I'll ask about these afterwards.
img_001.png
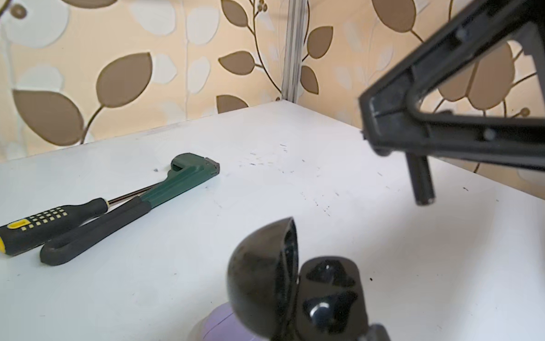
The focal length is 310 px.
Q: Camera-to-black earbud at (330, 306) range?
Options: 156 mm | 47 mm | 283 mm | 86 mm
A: 86 mm
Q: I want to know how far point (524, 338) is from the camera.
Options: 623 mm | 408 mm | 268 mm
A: 268 mm
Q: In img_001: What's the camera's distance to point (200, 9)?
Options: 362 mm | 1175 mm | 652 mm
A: 652 mm
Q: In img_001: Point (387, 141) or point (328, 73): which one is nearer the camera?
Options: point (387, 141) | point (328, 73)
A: point (387, 141)
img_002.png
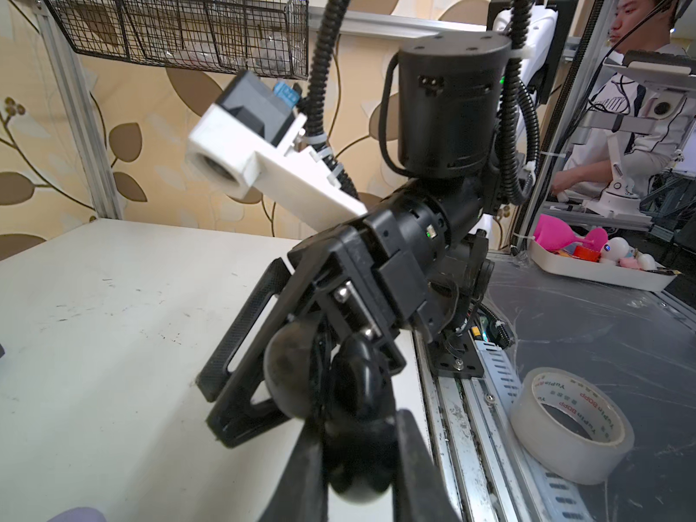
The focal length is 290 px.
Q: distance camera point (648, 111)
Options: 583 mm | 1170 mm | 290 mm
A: 583 mm
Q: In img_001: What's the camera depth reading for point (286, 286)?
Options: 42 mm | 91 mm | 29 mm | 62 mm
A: 91 mm
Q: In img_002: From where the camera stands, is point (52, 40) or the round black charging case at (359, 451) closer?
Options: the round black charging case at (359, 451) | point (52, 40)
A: the round black charging case at (359, 451)
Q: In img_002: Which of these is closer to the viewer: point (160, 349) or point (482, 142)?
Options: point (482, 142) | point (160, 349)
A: point (482, 142)
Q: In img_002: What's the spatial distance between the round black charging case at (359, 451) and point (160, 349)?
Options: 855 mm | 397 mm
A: 397 mm
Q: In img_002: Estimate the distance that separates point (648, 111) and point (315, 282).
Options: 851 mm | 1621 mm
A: 851 mm
